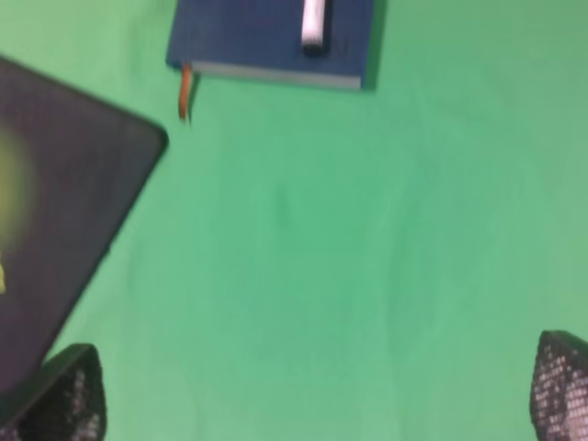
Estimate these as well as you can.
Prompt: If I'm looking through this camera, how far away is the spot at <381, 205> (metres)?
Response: 0.418 m.

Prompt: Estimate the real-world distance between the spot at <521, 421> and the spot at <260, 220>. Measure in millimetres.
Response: 229 mm.

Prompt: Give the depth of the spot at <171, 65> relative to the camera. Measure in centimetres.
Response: 45.5 cm.

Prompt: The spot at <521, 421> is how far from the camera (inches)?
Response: 14.7 in.

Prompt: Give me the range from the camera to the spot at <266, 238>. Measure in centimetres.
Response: 42.0 cm.

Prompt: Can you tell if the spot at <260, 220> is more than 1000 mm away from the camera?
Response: No.

